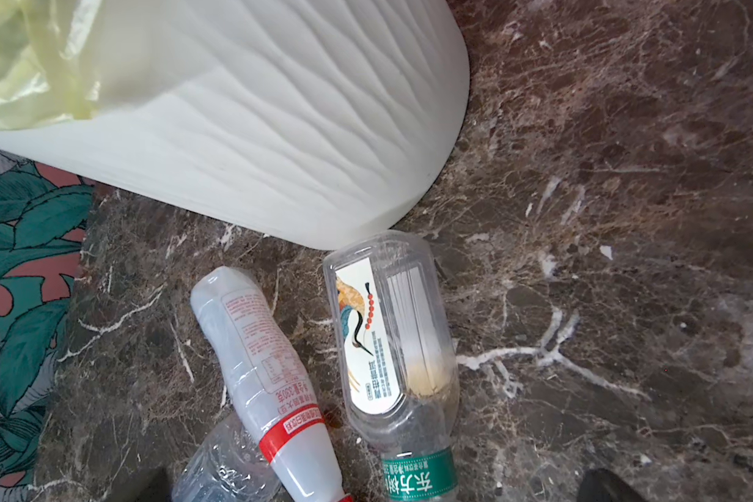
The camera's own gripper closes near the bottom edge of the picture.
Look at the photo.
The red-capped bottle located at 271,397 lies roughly 19.5 centimetres from the fingertips.
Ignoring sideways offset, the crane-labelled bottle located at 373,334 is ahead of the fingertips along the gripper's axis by 11.8 centimetres.
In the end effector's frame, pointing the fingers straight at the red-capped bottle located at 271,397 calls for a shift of 6.7 centimetres to the left and 11.4 centimetres down.
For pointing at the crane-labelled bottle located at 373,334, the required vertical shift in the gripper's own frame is down.
